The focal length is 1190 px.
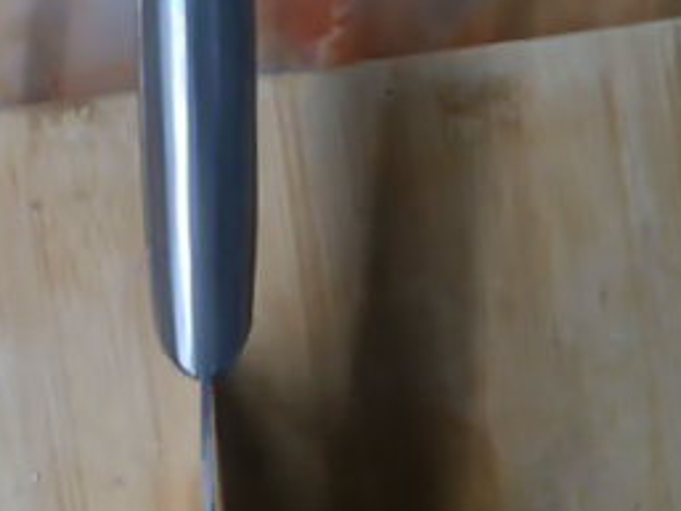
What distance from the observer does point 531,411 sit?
294 millimetres

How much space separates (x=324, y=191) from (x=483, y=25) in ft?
0.211

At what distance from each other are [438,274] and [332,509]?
2.45 inches

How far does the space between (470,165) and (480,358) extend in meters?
0.047

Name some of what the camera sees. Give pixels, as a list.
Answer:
- shiny metal handle [197, 112]

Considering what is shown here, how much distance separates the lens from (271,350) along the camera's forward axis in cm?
28.5

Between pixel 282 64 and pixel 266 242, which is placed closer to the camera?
pixel 266 242

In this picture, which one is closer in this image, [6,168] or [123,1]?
[6,168]

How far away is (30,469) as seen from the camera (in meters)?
0.274

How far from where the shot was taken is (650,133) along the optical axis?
0.986 feet

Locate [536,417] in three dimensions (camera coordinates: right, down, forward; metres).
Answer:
(0.047, 0.039, 0.294)

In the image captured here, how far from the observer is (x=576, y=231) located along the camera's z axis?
0.974 ft

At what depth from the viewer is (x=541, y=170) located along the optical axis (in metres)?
0.297

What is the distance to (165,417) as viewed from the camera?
279 mm

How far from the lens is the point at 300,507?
28.4cm

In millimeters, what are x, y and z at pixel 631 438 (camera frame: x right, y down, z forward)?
(70, 45, 297)

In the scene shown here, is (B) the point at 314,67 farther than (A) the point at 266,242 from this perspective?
Yes

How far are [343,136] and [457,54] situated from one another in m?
0.034
